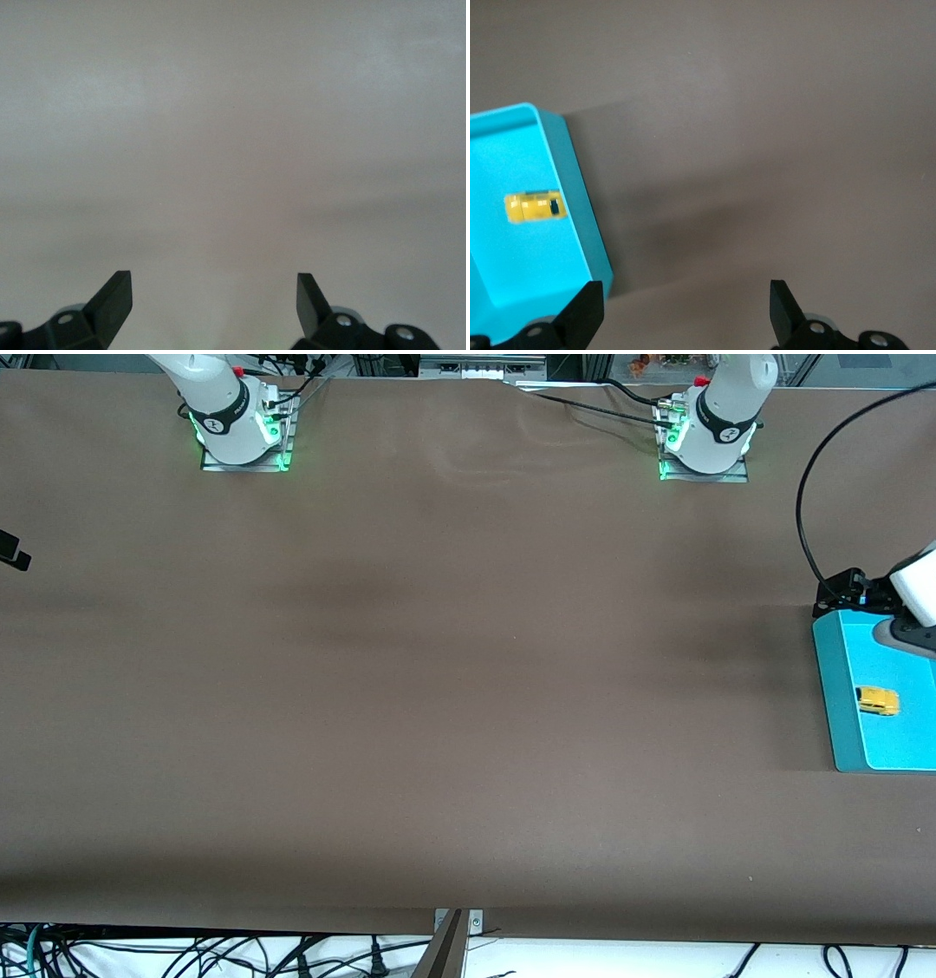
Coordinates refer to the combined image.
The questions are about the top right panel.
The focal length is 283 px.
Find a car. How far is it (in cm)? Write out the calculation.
Position in the image: (534, 207)
Opposite edges: (534, 193), (537, 219)
Size in pixels = √((537 − 534)² + (219 − 193)²) = 26 px
Real size ≈ 4.3 cm
Depth = focal length × real size / size in pixels = 283 × 4.3 / 26 = 46.8 cm
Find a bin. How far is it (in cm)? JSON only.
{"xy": [579, 204], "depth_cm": 42.0}
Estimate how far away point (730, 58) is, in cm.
44.0
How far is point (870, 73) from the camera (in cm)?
45.6
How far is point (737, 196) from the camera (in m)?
0.486
